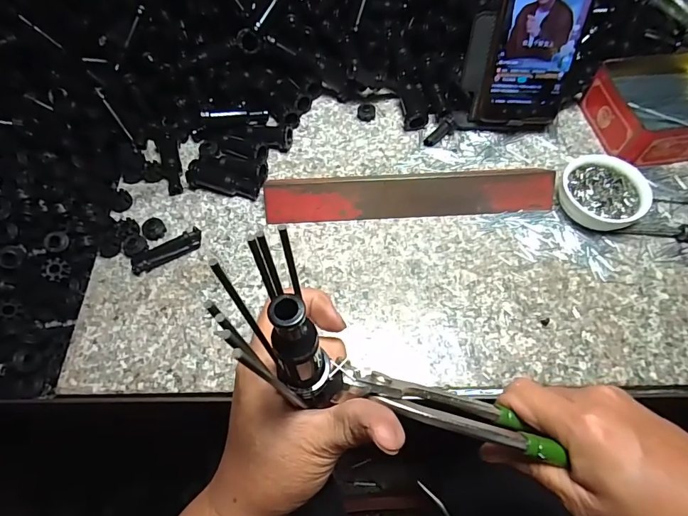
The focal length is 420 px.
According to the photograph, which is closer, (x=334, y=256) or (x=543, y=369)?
(x=543, y=369)

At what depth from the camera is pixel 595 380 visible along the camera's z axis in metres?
0.314

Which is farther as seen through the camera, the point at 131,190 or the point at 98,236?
the point at 131,190

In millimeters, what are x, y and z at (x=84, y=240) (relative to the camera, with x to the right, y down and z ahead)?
(-225, -15, 364)

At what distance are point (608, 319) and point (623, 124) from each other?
0.636ft

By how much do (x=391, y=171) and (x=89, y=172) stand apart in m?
0.282

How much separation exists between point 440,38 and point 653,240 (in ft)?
0.927

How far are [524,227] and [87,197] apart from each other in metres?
0.395

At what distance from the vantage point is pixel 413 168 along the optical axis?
41.4 centimetres

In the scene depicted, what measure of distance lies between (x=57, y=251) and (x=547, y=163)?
0.456m

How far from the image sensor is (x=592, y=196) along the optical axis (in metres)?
0.381

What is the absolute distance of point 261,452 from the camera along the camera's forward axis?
7.71 inches

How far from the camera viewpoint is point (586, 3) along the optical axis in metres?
0.356

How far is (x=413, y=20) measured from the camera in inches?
19.24

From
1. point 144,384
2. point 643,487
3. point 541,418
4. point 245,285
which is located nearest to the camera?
point 643,487

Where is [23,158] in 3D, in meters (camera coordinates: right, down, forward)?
(-0.283, -0.088, 0.371)

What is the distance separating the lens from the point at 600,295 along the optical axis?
1.139ft

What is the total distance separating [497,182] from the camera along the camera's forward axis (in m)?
0.384

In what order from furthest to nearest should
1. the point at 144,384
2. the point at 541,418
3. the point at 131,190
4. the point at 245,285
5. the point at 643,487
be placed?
the point at 131,190, the point at 245,285, the point at 144,384, the point at 541,418, the point at 643,487

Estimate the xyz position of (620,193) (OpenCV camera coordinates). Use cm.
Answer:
(25.0, -5.8, 38.0)

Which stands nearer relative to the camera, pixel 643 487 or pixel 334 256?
pixel 643 487

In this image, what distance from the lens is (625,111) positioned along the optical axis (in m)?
0.389

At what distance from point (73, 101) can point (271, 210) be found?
236 millimetres
